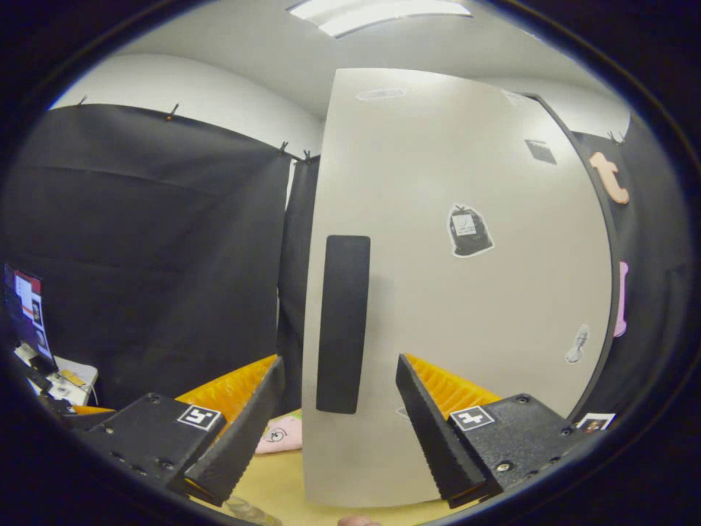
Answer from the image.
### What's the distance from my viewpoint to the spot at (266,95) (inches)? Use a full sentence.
Along the camera's viewing axis, the spot at (266,95) is 56.0 in out.

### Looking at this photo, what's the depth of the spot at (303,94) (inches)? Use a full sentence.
The camera is separated from the spot at (303,94) by 61.6 in.

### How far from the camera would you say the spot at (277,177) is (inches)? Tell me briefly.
The spot at (277,177) is at a depth of 41.6 in.

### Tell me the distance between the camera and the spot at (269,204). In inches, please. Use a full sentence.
The estimated depth of the spot at (269,204) from the camera is 40.1 in.

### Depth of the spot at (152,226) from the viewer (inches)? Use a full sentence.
Relative to the camera, the spot at (152,226) sits at a depth of 26.9 in.

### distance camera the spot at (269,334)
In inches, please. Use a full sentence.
The spot at (269,334) appears at a camera distance of 38.0 in.

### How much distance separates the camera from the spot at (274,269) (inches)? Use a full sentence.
Along the camera's viewing axis, the spot at (274,269) is 39.9 in out.

